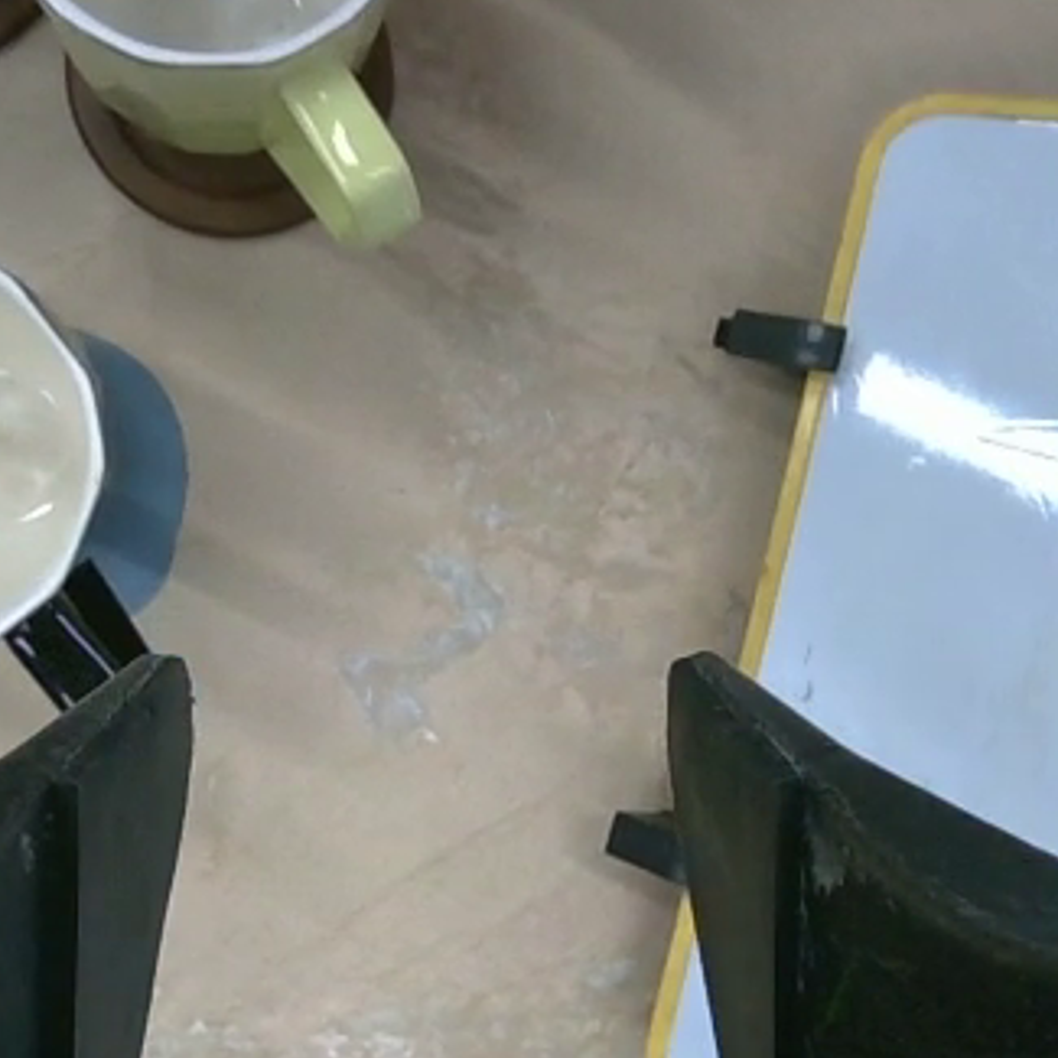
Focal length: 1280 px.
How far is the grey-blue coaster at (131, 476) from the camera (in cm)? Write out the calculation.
True span ≈ 7.4 cm
Opposite edges: (123, 349), (142, 608)
Span in pixels = √((142 - 123)² + (608 - 349)²) = 260 px
Depth = focal length × true span / span in pixels = 1280 × 7.4 / 260 = 36.4 cm
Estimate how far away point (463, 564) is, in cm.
37.7
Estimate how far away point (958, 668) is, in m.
0.338
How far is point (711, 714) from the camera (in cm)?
12.8
